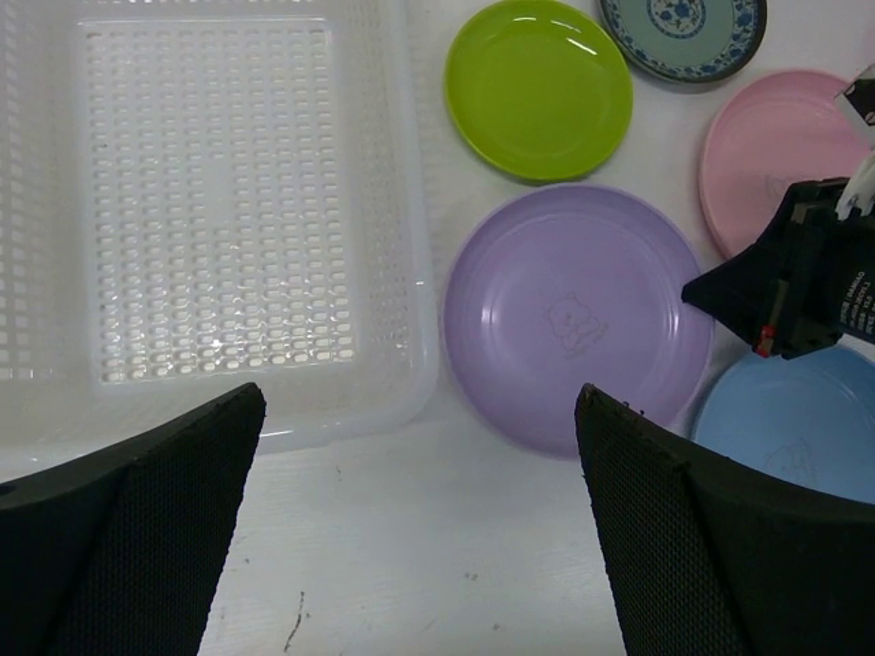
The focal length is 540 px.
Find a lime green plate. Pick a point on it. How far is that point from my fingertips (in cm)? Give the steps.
Where the fingertips would meet: pixel (415, 393), depth ≈ 14.9 cm
Lime green plate: pixel (539, 82), depth ≈ 42.6 cm
Forward = object depth - fingertip depth = 42.6 - 14.9 = 27.7 cm
Right of the fingertips ≈ 8.7 cm
Down from the fingertips ≈ -21.6 cm
Total distance = sqrt(forward^2 + right^2 + down^2) = sqrt(27.7^2 + 8.7^2 + (-21.6)^2) = 36.2 cm
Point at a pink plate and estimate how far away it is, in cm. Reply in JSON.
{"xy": [779, 135], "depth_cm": 45.6}
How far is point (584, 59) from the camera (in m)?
0.433
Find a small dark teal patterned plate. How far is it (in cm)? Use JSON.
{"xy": [691, 41], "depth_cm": 45.2}
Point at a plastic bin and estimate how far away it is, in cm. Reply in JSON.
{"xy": [213, 212], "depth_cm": 38.1}
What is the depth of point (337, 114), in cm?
40.1
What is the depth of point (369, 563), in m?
0.372
